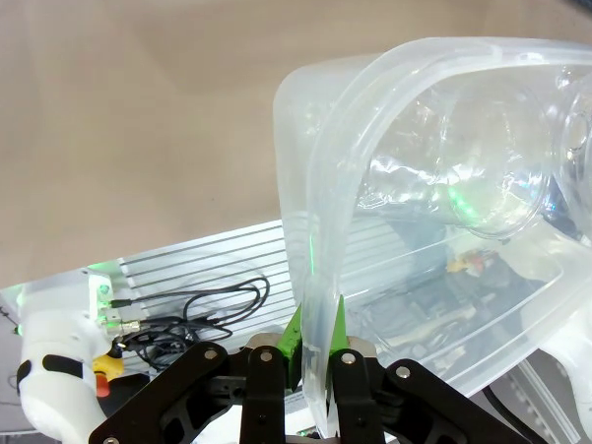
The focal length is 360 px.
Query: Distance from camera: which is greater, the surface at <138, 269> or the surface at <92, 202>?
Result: surface at <138, 269>
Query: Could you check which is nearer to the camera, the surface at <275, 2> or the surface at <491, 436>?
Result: surface at <491, 436>
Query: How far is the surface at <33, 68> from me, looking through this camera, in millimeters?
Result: 204
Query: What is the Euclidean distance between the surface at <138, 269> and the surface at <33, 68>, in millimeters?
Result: 395
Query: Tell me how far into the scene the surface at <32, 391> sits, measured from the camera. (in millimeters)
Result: 312
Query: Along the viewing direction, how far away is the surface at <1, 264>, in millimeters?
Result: 287
